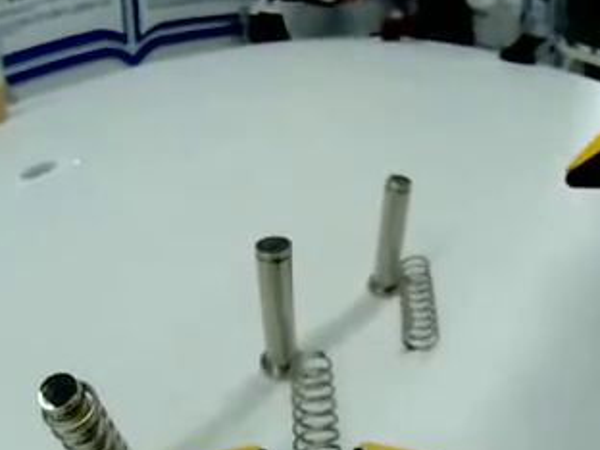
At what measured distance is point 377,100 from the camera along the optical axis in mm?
526

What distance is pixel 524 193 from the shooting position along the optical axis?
29.1cm

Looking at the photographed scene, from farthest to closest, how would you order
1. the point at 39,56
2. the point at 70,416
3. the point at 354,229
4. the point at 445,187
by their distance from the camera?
the point at 39,56 > the point at 445,187 > the point at 354,229 > the point at 70,416

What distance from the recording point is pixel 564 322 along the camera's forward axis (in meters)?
0.169

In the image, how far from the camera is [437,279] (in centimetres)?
20.1

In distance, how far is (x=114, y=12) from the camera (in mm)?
1792

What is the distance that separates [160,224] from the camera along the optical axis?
252 millimetres

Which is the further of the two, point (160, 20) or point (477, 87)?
point (160, 20)

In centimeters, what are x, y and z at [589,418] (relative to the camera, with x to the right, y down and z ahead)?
(11.8, 7.5, 12.0)

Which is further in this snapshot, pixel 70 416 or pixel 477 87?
pixel 477 87

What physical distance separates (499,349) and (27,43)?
2.183 m

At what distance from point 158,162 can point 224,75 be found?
418 millimetres

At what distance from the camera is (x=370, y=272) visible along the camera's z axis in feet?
0.679

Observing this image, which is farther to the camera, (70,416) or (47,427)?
(47,427)

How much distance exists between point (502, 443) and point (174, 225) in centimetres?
21.6

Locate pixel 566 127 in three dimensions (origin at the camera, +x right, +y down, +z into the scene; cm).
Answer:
(38.1, -14.7, 48.6)

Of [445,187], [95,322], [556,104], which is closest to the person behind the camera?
[95,322]

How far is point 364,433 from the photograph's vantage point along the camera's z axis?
5.03 inches

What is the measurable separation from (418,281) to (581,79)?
1376mm

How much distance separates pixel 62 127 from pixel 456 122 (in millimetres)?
509

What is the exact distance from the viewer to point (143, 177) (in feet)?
1.038

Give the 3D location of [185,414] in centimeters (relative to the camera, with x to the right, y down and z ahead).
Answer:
(-4.3, 6.9, 13.5)

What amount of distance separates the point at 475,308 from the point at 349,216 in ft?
0.340
